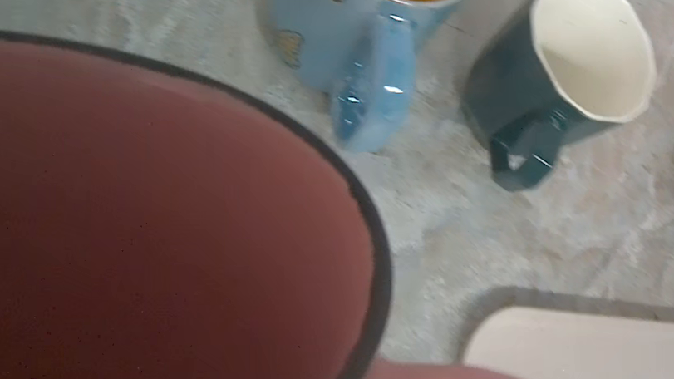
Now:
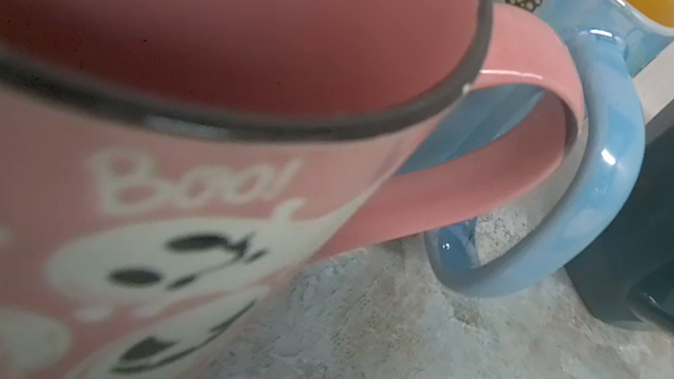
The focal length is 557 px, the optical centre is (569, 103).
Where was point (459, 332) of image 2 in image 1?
[370, 160]
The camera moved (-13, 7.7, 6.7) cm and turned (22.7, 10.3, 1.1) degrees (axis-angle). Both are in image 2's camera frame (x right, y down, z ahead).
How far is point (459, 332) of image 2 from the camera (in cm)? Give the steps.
Match in image 1: (370, 160)
Lens distortion: small, but non-square pixels can throw off triangulation
Estimated depth ≈ 19.7 cm
